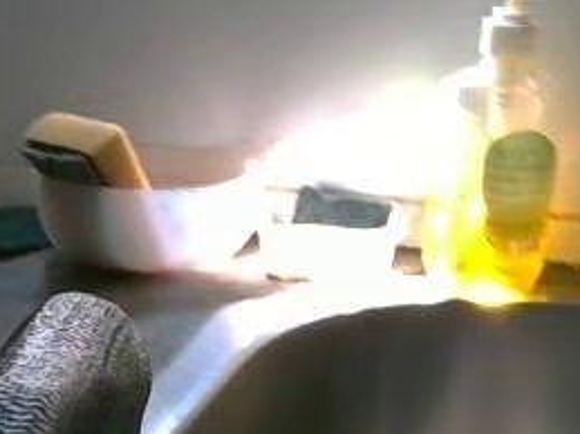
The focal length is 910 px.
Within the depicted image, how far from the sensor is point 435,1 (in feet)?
1.860

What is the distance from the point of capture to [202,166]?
2.061ft

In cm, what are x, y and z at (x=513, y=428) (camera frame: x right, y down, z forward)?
(13.4, 12.6, 52.9)

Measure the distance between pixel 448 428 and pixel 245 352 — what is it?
158mm

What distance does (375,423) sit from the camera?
0.503m

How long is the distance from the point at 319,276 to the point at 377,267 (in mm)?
36

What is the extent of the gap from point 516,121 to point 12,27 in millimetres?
364

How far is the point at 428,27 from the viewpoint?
22.49 inches

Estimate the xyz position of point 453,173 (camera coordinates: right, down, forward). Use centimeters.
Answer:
(9.5, -2.5, 52.1)

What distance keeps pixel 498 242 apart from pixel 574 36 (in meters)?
0.141

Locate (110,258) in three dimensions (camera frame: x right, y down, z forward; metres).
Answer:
(-0.102, 0.024, 0.524)

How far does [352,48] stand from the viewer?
58.7 cm

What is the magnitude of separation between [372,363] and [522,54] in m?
0.190

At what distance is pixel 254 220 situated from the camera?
562mm

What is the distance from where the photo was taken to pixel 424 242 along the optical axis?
0.557 m

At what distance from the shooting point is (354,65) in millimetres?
588

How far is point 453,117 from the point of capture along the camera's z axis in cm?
53.7
